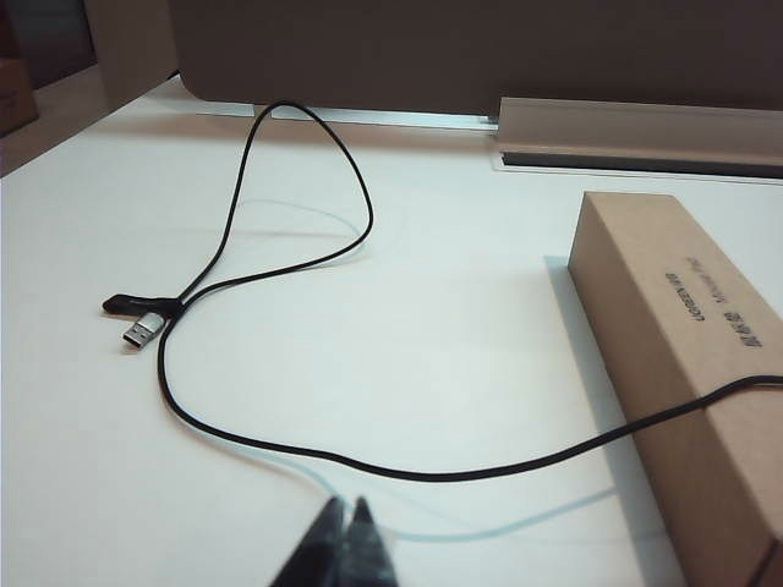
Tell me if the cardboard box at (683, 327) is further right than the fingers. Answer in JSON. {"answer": true}
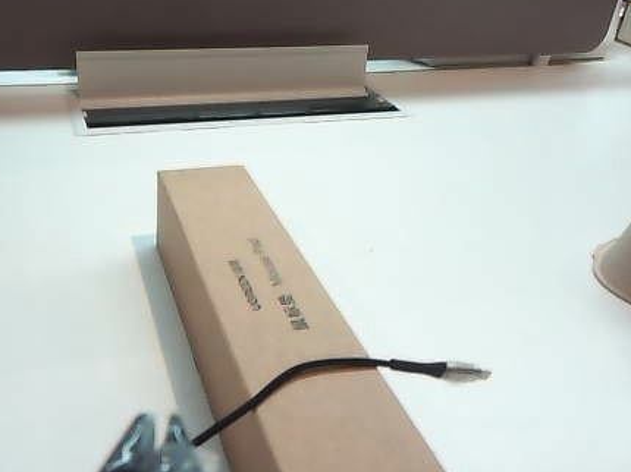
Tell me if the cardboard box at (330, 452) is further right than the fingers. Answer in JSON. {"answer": true}
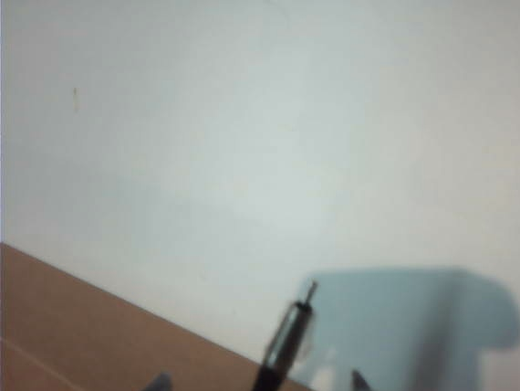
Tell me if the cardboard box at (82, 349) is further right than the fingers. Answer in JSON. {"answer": false}
